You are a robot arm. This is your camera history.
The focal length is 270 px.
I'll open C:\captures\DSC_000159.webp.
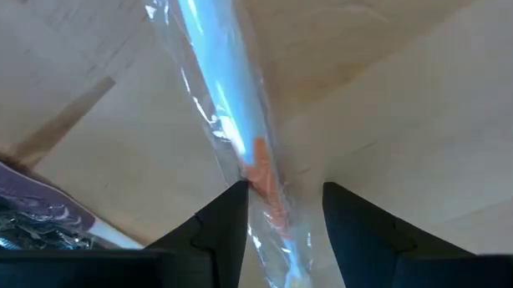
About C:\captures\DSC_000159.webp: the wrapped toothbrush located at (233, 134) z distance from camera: 4 in.
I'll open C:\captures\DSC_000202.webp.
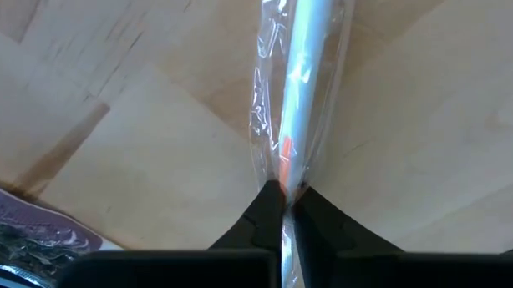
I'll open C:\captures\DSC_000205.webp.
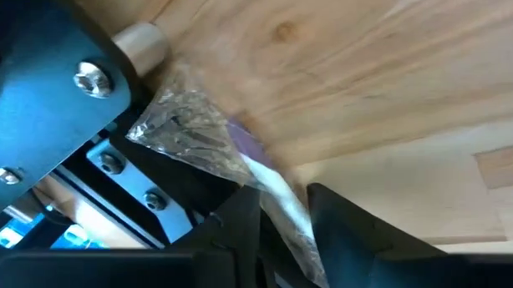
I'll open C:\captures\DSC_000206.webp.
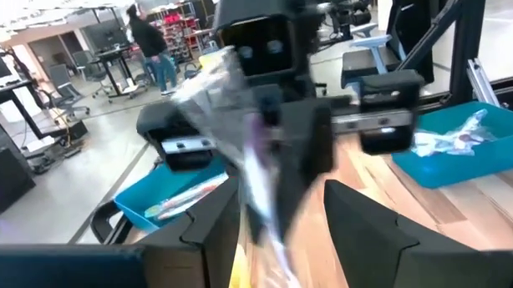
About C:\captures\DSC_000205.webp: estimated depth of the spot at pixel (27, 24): 3 in.
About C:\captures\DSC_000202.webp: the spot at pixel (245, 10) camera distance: 3 in.
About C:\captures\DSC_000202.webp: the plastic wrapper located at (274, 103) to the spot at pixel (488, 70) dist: 3 in.
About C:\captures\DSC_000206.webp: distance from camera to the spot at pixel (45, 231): 85 in.
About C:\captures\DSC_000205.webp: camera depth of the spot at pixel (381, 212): 4 in.
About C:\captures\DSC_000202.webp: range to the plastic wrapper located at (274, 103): 4 in.
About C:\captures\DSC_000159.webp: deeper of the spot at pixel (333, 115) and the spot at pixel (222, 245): The spot at pixel (333, 115).
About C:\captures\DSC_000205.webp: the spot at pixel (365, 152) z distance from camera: 3 in.
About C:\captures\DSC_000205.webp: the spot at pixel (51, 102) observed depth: 3 in.
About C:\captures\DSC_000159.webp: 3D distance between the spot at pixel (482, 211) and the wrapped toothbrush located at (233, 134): 5 in.
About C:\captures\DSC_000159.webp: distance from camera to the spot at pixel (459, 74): 3 in.
